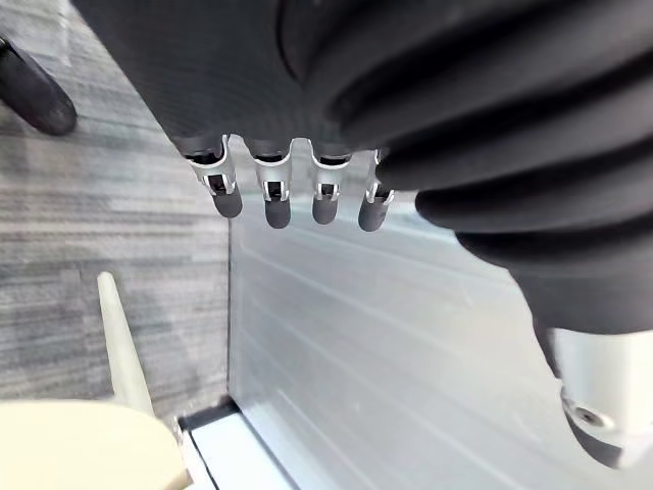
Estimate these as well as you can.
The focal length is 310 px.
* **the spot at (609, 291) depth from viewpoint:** 6.5 cm.
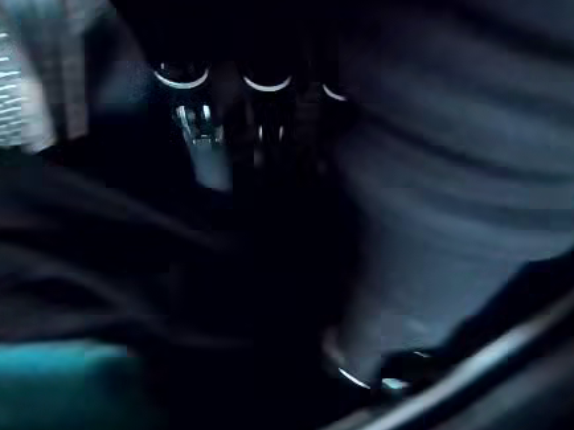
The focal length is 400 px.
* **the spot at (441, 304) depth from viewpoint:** 6.8 cm.
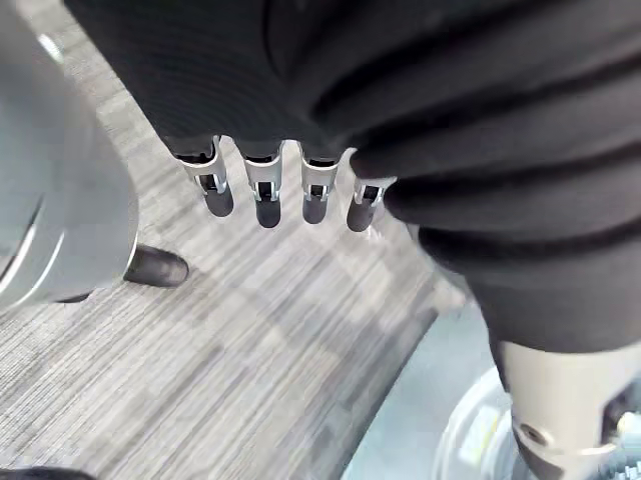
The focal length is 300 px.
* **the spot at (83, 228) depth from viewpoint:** 17.4 cm.
